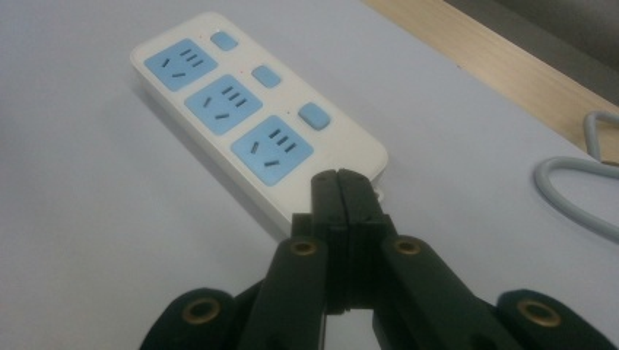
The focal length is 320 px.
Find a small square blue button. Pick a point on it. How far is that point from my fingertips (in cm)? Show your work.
Where the fingertips would meet: pixel (334, 193), depth ≈ 11.2 cm
Small square blue button: pixel (313, 114), depth ≈ 18.6 cm
Ahead = object depth − fingertip depth = 18.6 − 11.2 = 7.4 cm
Right of the fingertips ≈ -0.6 cm
Down from the fingertips ≈ -4.2 cm
Distance = √(ahead² + right² + down²) = √(7.4² + (-0.6)² + (-4.2)²) = 8.5 cm
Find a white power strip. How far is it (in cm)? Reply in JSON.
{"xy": [273, 133], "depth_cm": 17.9}
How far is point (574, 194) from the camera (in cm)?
21.1
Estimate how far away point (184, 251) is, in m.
0.175
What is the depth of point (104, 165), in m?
0.194
